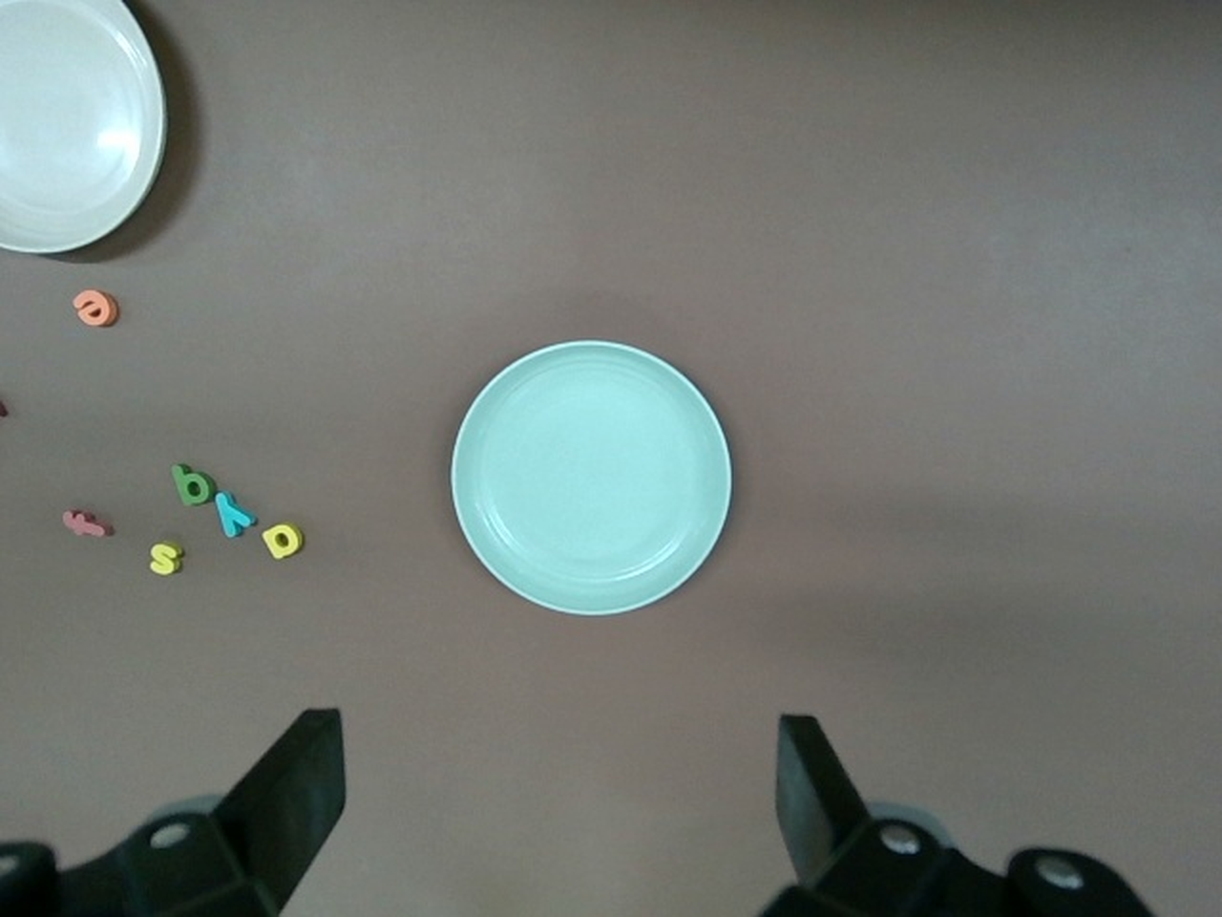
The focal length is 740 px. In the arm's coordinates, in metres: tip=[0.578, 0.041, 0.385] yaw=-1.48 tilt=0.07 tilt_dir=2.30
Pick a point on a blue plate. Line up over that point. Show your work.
Blue plate: at (592, 457)
Spot straight below the gripper: (626, 459)
Error right in the image ≈ -0.025 m
Error up in the image ≈ 0.001 m
Image right, in the arm's axes = (cos(yaw), sin(yaw)) = (cos(-1.48), sin(-1.48)) = (0.091, -0.996)
Image up, in the arm's axes = (-sin(yaw), cos(yaw)) = (0.996, 0.091)
Move = error right × image right + error up × image up = -0.025 × (0.091, -0.996) + 0.001 × (0.996, 0.091) = (-0.001, 0.025) m
Goal = tip + move = (0.578, 0.041) + (-0.001, 0.025) = (0.577, 0.066) m
Length of the move = √((-0.001)² + 0.025²) = 0.025 m
Lined up before the move (within 0.02 m)? 0.025 ≥ 0.02, so no
